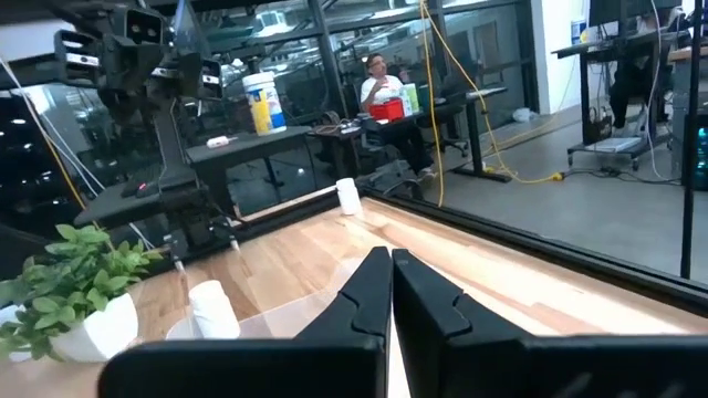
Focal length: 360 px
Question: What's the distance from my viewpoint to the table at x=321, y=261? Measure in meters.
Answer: 0.582 m

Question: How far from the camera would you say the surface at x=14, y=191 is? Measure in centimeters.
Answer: 280.6 cm

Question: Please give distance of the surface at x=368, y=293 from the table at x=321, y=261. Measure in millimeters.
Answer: 518 mm

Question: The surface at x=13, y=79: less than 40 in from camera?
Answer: no

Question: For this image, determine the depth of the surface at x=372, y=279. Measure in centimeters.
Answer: 8.2 cm

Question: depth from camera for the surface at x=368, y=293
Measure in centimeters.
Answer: 7.4 cm

